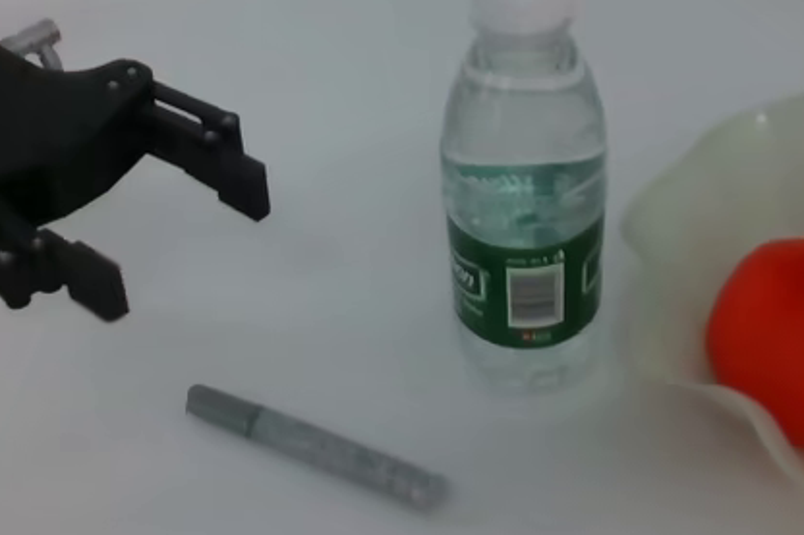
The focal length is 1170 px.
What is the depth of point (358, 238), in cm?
55.5
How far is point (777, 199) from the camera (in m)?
0.51
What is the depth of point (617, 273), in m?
0.53
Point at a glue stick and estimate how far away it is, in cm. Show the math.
Pixel: (314, 449)
Edge pixels: (188, 397), (446, 500)
Size in pixels = √((446 - 188)² + (500 - 397)²) = 278 px
Physical size ≈ 11.5 cm
Distance = focal length · physical size / size in pixels = 1170 · 11.5 / 278 = 48.4 cm
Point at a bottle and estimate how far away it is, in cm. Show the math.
Pixel: (526, 188)
Edge pixels: (441, 164), (605, 164)
Size in pixels = 605 - 441 = 164 px
Physical size ≈ 5.8 cm
Distance = focal length · physical size / size in pixels = 1170 · 5.8 / 164 = 41.4 cm
